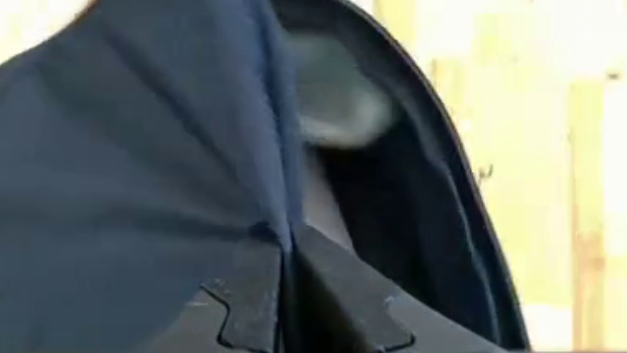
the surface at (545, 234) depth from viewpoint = 234 mm
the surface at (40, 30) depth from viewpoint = 261 mm
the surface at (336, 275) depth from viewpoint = 80 mm
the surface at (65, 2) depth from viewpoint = 266 mm
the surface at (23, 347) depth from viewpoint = 171 mm
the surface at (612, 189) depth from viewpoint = 240 mm
